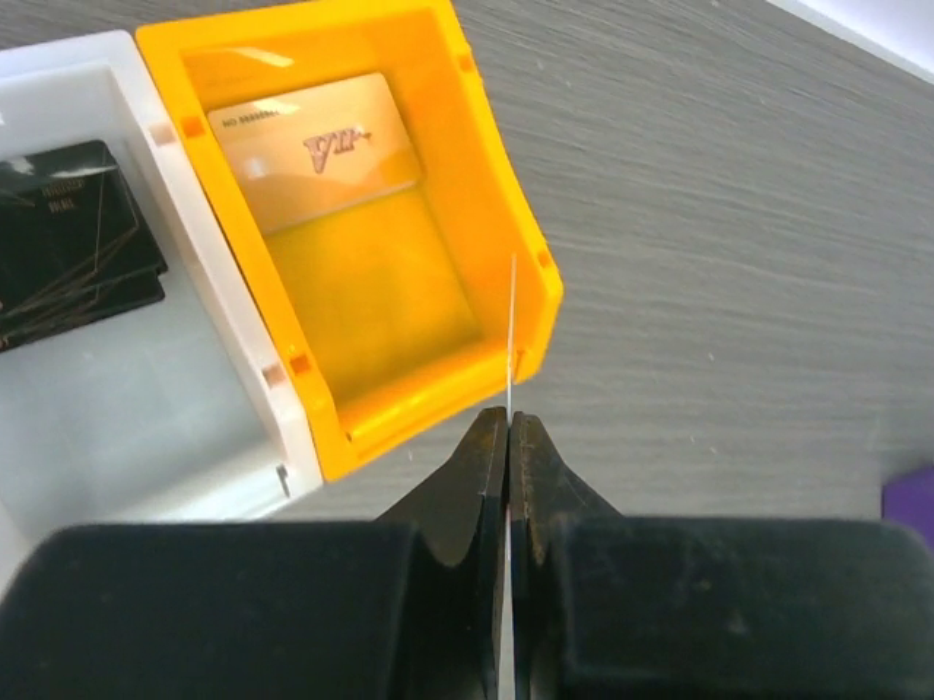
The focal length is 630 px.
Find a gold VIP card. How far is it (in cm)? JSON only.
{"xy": [317, 146], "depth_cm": 29.3}
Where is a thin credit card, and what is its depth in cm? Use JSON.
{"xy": [24, 229], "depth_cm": 23.7}
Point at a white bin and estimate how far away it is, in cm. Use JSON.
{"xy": [127, 422], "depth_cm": 26.8}
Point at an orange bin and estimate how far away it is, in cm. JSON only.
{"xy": [377, 277], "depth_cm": 32.1}
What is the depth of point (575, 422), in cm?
37.9
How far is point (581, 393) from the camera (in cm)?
38.1
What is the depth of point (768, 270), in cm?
46.1
